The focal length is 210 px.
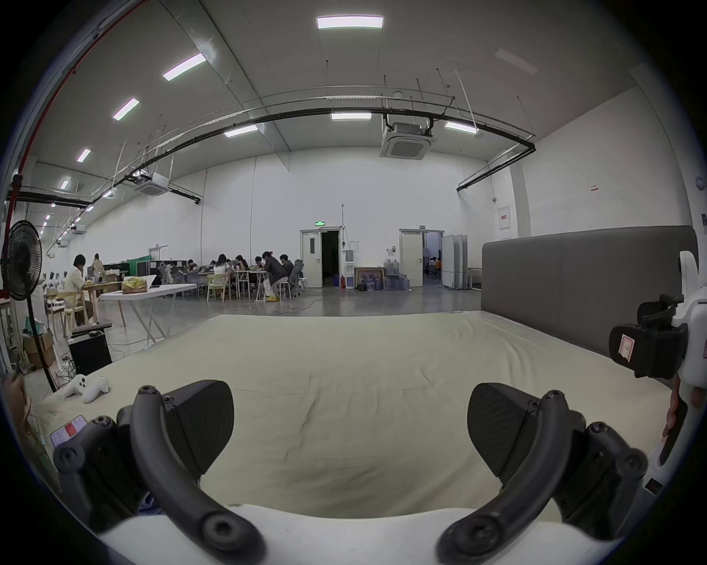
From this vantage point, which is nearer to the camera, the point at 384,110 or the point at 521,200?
the point at 384,110

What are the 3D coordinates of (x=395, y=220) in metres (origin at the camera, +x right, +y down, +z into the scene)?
(1.532, -2.286, 7.298)

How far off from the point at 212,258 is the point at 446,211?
9461mm

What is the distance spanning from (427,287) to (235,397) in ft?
24.43

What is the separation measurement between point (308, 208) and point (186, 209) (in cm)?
568.7

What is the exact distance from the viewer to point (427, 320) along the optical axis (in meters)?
1.20

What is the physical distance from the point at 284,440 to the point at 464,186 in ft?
28.36

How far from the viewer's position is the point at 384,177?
23.340ft

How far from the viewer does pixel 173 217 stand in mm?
6818

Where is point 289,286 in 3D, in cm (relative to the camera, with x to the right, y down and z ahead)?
(-165.0, 8.1, 527.5)

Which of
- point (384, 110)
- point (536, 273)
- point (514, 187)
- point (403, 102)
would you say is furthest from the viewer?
point (514, 187)

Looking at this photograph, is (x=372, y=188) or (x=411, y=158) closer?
(x=411, y=158)

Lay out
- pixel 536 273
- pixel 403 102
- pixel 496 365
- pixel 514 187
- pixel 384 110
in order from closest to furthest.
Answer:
1. pixel 496 365
2. pixel 536 273
3. pixel 384 110
4. pixel 403 102
5. pixel 514 187

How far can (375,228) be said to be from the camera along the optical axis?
23.954ft

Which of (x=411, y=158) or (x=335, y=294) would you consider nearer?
(x=411, y=158)

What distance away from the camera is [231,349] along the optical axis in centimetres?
77.0

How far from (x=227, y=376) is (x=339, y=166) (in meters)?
7.98

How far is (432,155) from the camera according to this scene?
23.055ft

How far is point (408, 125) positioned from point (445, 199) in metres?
4.69

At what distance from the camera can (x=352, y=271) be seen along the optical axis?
717.7cm

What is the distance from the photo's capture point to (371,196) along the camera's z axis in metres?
7.18

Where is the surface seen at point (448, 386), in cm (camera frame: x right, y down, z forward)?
(27.0, 29.5, 51.2)

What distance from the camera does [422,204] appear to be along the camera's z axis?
7.26 m
